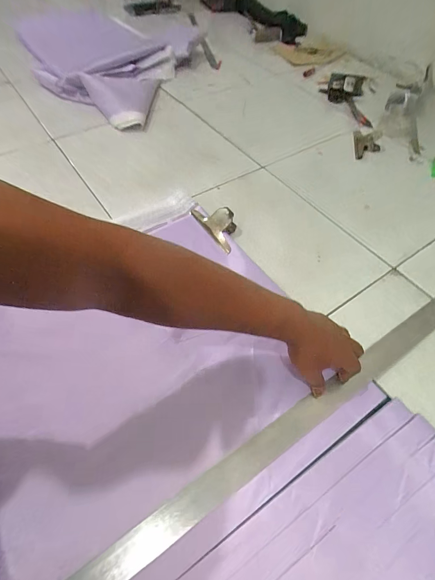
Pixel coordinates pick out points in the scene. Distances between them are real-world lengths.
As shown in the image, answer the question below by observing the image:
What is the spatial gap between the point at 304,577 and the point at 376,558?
0.086 metres

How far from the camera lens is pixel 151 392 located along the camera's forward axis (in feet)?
1.401

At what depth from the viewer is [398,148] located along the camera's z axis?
0.818 m

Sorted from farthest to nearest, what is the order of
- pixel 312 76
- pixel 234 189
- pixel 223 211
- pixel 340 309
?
pixel 312 76, pixel 234 189, pixel 223 211, pixel 340 309

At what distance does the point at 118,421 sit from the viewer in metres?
0.407

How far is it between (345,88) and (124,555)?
1283mm

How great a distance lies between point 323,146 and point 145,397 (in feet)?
2.598

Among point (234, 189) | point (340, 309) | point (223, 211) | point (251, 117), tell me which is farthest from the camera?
point (251, 117)

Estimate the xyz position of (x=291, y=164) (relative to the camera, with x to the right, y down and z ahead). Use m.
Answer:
(0.194, -0.331, 0.803)

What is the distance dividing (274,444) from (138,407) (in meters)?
0.195

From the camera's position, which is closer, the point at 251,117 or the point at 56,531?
the point at 56,531

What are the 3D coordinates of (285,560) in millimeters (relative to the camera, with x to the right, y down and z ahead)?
(75, 303, 322)

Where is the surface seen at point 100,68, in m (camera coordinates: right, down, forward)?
(-0.382, -0.716, 0.993)

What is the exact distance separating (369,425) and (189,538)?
271mm

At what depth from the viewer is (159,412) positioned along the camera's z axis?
41.7cm

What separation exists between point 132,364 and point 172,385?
66 mm

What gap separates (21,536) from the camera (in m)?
0.324

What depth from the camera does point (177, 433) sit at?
404 millimetres

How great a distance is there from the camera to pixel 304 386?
1.456 ft

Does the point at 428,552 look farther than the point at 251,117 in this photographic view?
No

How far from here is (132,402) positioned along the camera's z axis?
41.9 cm

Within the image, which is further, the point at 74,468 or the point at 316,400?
the point at 316,400

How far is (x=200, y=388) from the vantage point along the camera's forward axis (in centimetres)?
43.3
